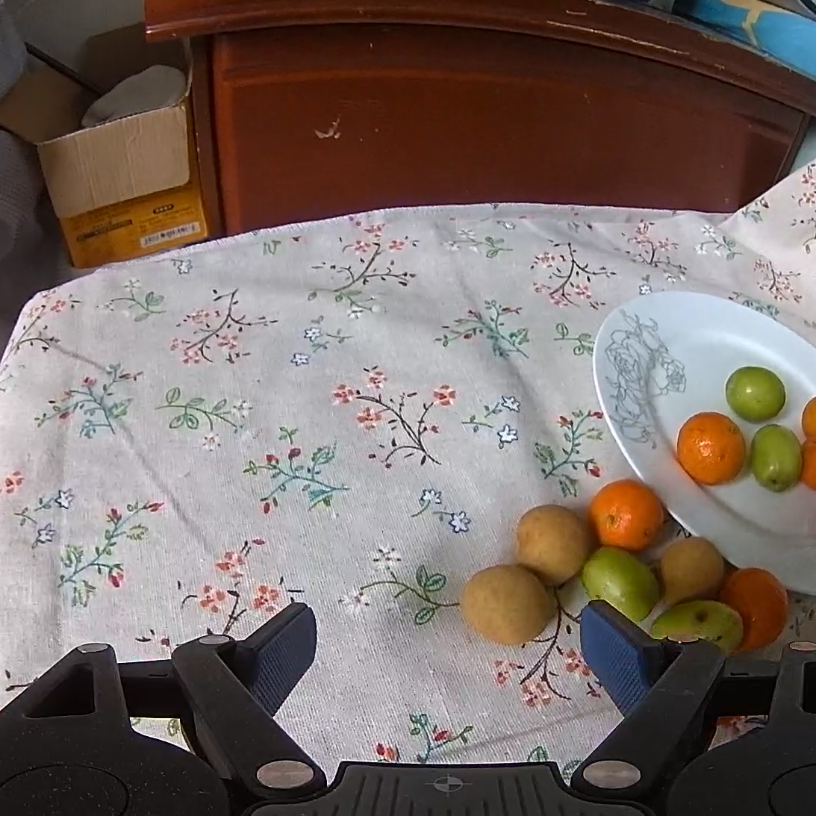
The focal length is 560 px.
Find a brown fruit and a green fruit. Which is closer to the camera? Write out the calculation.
Brown fruit: at (508, 607), depth ≈ 17.8 cm
Green fruit: at (753, 388), depth ≈ 25.9 cm
Depths: 17.8 < 25.9
Answer: brown fruit
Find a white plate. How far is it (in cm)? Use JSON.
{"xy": [666, 351], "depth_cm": 29.2}
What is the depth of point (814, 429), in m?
0.26
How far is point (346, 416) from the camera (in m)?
0.24
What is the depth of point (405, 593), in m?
0.20
